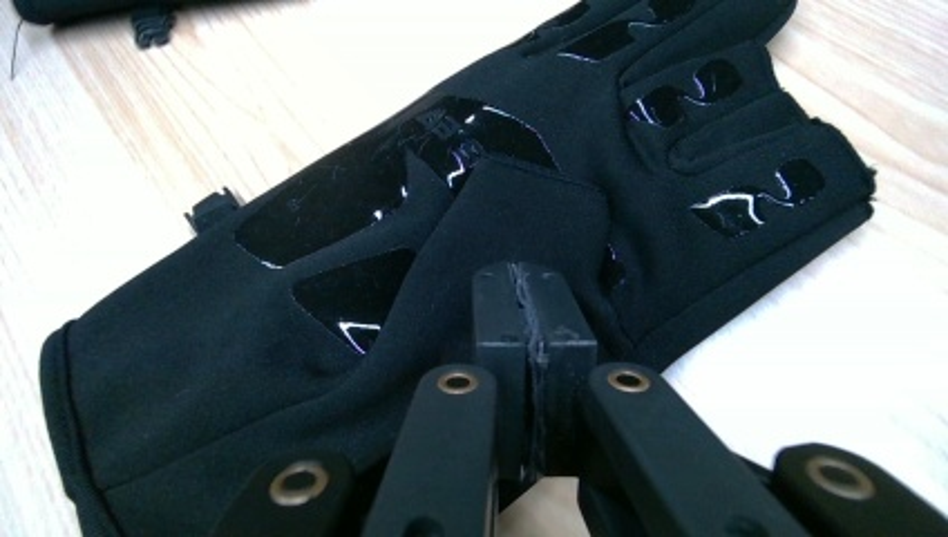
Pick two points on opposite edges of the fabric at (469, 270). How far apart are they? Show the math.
Physical size ≈ 17.8 cm
Edges: (70, 496), (783, 94)
Apparent size = √((783 − 70)² + (496 − 94)²) = 819 px
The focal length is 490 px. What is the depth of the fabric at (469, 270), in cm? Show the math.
Distance = focal length × physical size / apparent size = 490 × 17.8 / 819 = 10.6 cm
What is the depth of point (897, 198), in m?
0.122
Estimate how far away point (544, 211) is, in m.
0.110
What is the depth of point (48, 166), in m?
0.148
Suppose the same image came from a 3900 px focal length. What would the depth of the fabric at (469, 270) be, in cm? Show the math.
Distance = focal length × physical size / apparent size = 3900 × 17.8 / 819 = 84.8 cm
